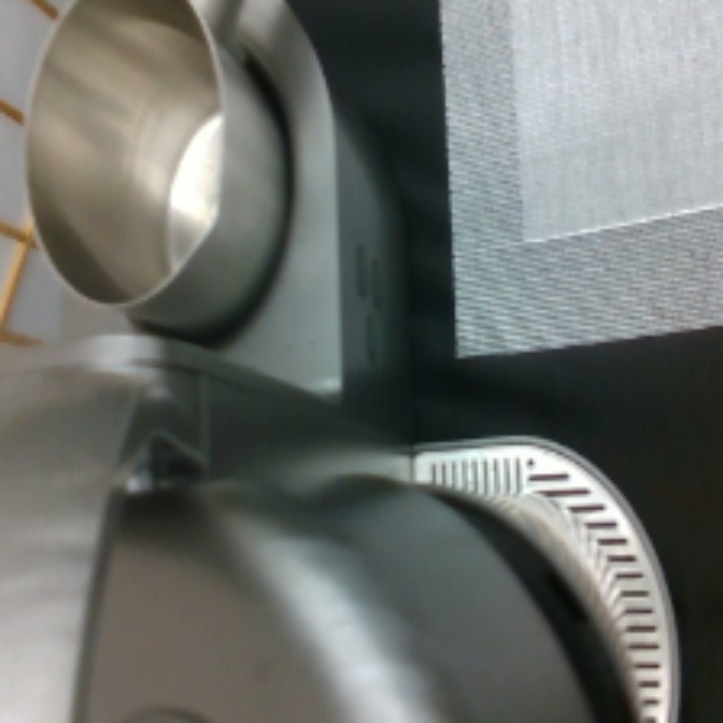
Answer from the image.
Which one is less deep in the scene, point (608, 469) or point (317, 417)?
point (317, 417)

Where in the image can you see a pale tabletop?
Pale tabletop not found.

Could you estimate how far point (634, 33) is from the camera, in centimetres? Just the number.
44.2

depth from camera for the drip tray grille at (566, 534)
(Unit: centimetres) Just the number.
39.9

